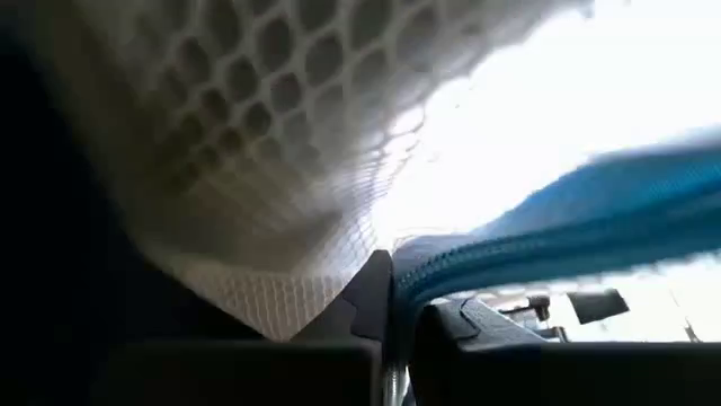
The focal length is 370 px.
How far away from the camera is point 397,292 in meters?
0.087

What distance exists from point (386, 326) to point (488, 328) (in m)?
0.018

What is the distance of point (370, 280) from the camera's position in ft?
0.268

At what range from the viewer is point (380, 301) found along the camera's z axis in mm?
72

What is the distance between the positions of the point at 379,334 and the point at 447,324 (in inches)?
0.49

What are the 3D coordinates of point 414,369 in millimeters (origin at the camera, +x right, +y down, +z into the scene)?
(12, 37, 82)

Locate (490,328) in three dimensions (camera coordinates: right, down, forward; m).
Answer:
(0.022, 0.021, 0.062)

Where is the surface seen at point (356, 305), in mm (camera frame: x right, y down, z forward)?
(-1, 19, 70)

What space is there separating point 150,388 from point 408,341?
59mm

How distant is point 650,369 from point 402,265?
0.196 ft

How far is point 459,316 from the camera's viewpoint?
0.216 feet

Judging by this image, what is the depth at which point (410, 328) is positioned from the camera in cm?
8.4

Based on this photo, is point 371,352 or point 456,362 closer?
point 371,352

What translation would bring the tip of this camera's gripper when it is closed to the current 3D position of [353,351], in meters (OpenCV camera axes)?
(-0.011, -0.004, -0.074)

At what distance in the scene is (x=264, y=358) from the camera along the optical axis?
0.113 ft

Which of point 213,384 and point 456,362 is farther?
point 456,362

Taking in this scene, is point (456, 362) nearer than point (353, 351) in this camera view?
No

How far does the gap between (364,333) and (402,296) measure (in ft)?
0.090

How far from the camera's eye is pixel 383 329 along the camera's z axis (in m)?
0.062

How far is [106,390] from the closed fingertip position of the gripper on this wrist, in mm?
82

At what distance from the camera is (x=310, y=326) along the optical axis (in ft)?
0.206

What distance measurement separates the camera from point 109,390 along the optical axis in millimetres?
35

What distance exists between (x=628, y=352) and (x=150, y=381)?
0.046m
